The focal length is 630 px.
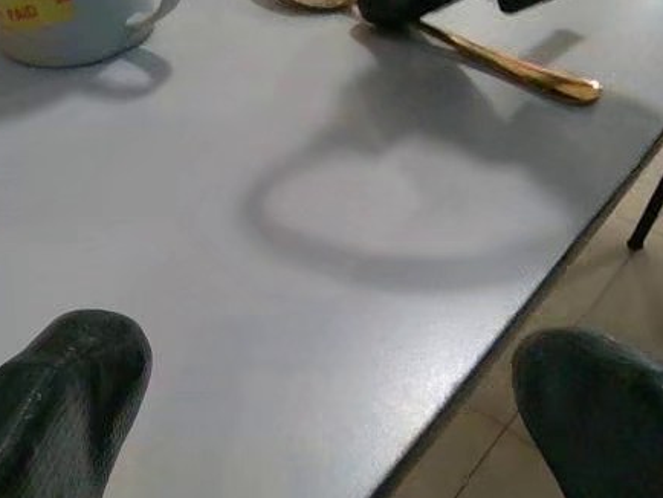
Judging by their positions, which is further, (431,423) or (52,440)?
(431,423)

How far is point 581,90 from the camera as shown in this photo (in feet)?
0.804

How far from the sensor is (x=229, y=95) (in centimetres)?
23.9

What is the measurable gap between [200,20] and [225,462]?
208 millimetres

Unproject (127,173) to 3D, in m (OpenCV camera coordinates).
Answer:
(-0.069, -0.025, 0.206)

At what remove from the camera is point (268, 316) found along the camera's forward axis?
16.7cm

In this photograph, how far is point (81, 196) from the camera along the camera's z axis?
0.197 m

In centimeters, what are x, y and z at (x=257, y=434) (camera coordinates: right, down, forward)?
(-1.7, 4.4, 14.3)

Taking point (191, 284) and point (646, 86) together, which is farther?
point (646, 86)

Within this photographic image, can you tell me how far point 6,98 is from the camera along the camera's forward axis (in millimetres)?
235

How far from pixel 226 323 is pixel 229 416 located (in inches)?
1.11

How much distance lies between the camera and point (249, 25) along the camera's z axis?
27.7 cm

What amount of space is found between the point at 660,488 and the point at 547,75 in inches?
8.44

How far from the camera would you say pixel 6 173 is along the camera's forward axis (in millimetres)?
205

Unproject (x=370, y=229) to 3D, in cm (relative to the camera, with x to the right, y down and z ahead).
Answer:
(1.1, -0.6, 19.2)

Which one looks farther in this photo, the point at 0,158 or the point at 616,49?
the point at 616,49

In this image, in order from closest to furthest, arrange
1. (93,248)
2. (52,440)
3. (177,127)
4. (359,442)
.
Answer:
(52,440) < (359,442) < (93,248) < (177,127)

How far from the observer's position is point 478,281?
0.181 m

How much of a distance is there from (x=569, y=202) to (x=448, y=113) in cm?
5.6

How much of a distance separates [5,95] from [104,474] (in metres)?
0.200

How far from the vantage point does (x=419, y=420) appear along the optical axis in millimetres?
150

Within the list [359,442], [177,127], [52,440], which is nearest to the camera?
[52,440]

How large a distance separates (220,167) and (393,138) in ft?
0.200
